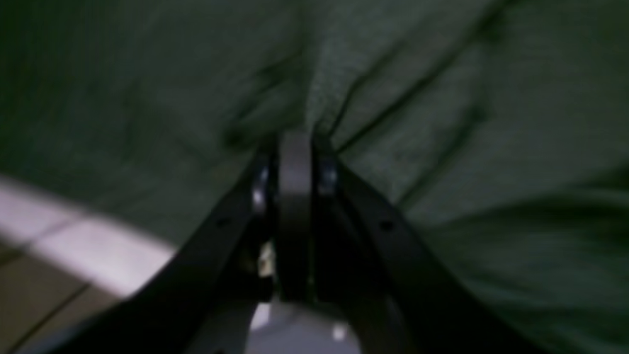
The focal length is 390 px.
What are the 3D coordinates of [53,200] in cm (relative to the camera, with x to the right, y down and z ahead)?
(-15.6, 1.4, 22.6)

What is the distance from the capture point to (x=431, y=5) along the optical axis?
0.544ft

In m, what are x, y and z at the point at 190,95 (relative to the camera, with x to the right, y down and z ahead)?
(-0.063, -0.041, 0.196)

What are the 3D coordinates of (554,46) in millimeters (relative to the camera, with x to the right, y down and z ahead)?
(93, -51, 156)

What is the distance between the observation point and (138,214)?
0.211m

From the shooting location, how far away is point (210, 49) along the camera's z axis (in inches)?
7.53

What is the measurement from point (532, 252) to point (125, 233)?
205 mm

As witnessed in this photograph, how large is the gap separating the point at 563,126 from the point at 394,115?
6.6 centimetres

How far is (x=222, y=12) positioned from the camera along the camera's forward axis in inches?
7.42

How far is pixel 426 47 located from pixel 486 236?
0.275 feet

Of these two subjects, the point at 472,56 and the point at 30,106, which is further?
the point at 30,106

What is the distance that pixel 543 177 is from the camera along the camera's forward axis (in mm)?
160

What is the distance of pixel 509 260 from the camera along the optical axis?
166 mm

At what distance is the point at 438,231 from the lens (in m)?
0.172

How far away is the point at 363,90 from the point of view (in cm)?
17.5

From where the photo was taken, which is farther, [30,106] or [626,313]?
[30,106]

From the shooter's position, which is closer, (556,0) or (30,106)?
(556,0)

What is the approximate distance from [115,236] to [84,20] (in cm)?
11.9

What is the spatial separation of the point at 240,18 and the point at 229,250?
14.5cm

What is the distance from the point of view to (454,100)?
0.545ft

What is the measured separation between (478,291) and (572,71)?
0.096 metres
